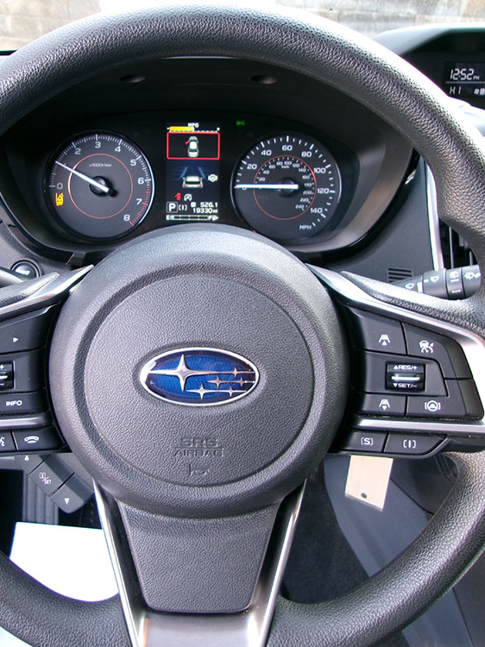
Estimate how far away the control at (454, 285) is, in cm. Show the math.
Edges: (453, 268), (456, 299)
Actual size ≈ 2.0 cm
Size in the image = √((456 − 453)² + (299 − 268)²) = 31 px
Focal length ≈ 670 px
Distance = focal length × actual size ÷ size in the image = 670 × 2.0 ÷ 31 = 43.2 cm
